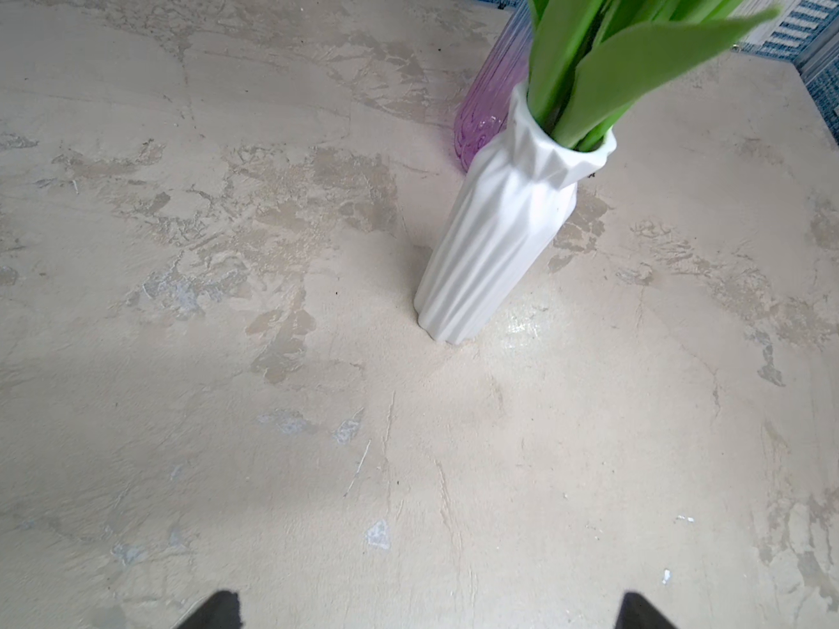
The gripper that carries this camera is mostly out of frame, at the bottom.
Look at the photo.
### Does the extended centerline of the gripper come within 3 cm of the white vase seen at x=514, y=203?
no

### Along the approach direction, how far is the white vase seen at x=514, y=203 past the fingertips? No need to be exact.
About 16 cm, forward only.

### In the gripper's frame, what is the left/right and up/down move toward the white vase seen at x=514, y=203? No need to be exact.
Shift 4 cm right and 6 cm up.

